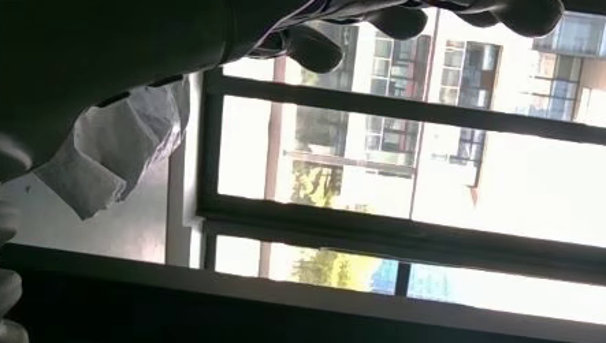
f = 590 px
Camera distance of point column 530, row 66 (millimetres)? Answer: About 2330 mm.
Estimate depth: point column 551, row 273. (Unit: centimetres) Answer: It's roughly 236.3 cm from the lens.
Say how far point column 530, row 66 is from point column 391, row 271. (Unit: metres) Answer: Looks like 1.069 m.
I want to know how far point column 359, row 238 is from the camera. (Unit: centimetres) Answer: The camera is 263.9 cm from point column 359, row 238.
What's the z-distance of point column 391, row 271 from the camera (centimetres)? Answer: It's roughly 259.8 cm from the lens.
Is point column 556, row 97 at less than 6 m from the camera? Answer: yes
